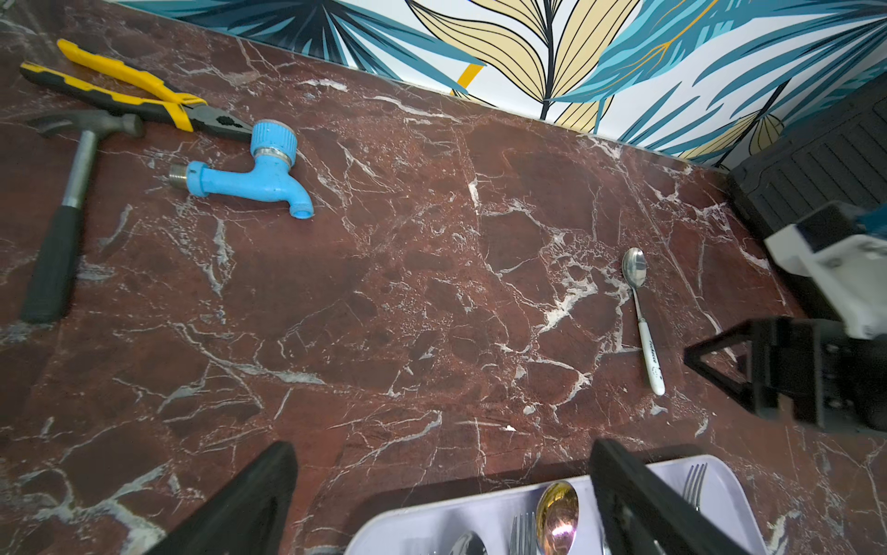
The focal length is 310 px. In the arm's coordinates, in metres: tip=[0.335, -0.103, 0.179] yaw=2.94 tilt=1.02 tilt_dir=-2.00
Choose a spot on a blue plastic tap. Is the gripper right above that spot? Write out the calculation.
Blue plastic tap: at (269, 183)
Spot straight below the gripper: (367, 458)
Offset right in the picture ≈ -0.110 m
Offset up in the picture ≈ 0.198 m
Picture right, in the arm's axes = (cos(yaw), sin(yaw)) = (cos(2.94), sin(2.94)) = (-0.980, 0.200)
Picture up, in the arm's axes = (-sin(yaw), cos(yaw)) = (-0.200, -0.980)
Move = offset right * picture right + offset up * picture up = -0.110 * (-0.980, 0.200) + 0.198 * (-0.200, -0.980) = (0.068, -0.216) m
Goal = tip + move = (0.335, -0.103) + (0.068, -0.216) = (0.403, -0.319) m
Distance to move = sqrt(0.068^2 + (-0.216)^2) = 0.226 m
Lined up (within 0.02 m)? 0.226 >= 0.02, so no
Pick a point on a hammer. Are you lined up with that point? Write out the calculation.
Hammer: at (100, 120)
Spot straight below the gripper: (367, 458)
Offset right in the picture ≈ -0.247 m
Offset up in the picture ≈ 0.231 m
Picture right, in the arm's axes = (cos(yaw), sin(yaw)) = (cos(2.94), sin(2.94)) = (-0.980, 0.200)
Picture up, in the arm's axes = (-sin(yaw), cos(yaw)) = (-0.200, -0.980)
Move = offset right * picture right + offset up * picture up = -0.247 * (-0.980, 0.200) + 0.231 * (-0.200, -0.980) = (0.196, -0.276) m
Goal = tip + move = (0.335, -0.103) + (0.196, -0.276) = (0.531, -0.379) m
Distance to move = sqrt(0.196^2 + (-0.276)^2) = 0.339 m
Lined up (within 0.02 m)? 0.339 >= 0.02, so no
